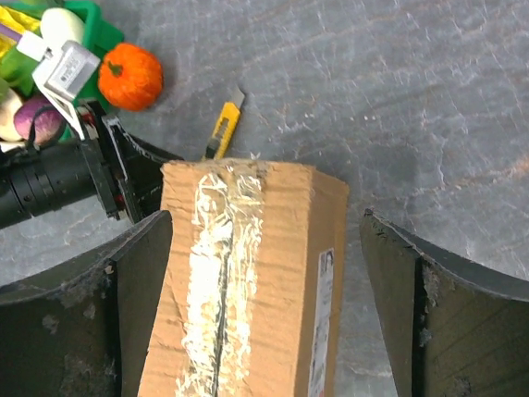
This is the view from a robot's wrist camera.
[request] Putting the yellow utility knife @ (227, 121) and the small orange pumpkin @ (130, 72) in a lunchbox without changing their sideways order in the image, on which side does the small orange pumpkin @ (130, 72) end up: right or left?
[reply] left
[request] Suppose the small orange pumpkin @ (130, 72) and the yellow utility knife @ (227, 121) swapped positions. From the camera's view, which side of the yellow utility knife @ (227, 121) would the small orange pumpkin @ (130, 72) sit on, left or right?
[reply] right
